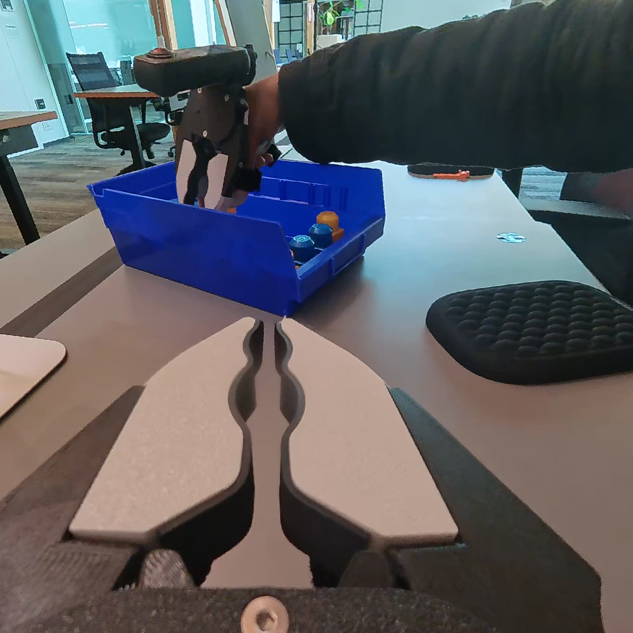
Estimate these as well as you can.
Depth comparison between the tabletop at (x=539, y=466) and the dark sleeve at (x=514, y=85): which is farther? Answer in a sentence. I'd go with the dark sleeve.
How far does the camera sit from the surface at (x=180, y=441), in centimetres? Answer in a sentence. That's 7.5cm.
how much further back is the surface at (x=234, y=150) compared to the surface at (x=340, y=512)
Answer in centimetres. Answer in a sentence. The surface at (x=234, y=150) sits 35.4cm further back.
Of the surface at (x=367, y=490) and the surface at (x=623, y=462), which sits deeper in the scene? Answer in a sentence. The surface at (x=623, y=462) is further.
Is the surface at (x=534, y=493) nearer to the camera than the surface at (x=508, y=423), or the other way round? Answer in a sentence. The surface at (x=534, y=493) is closer.
